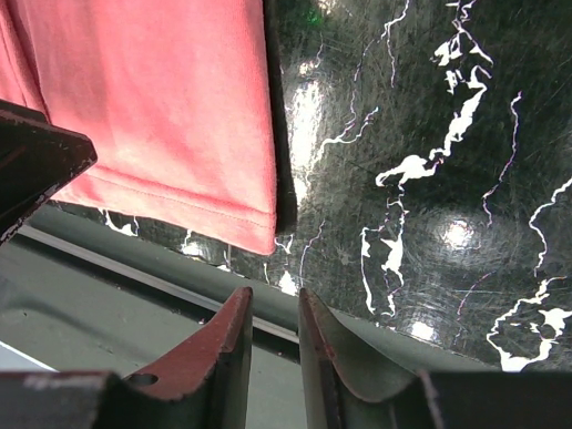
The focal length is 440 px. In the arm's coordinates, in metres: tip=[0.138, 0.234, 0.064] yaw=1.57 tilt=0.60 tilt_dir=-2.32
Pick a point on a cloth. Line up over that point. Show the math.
Cloth: pixel (143, 61)
Spot straight below the gripper: (330, 235)
Error right in the picture ≈ -0.085 m
Error up in the picture ≈ 0.071 m
Picture right, in the arm's axes = (cos(yaw), sin(yaw)) = (cos(1.57), sin(1.57)) = (0.001, 1.000)
Picture up, in the arm's axes = (-sin(yaw), cos(yaw)) = (-1.000, 0.001)
Move = error right · picture right + error up · picture up = -0.085 · (0.001, 1.000) + 0.071 · (-1.000, 0.001) = (-0.071, -0.085) m
New position = tip + move = (0.138, 0.234) + (-0.071, -0.085) = (0.067, 0.149) m
Length of the move = √((-0.071)² + (-0.085)²) = 0.111 m
Already lined up (within 0.02 m)? 0.111 ≥ 0.02, so no
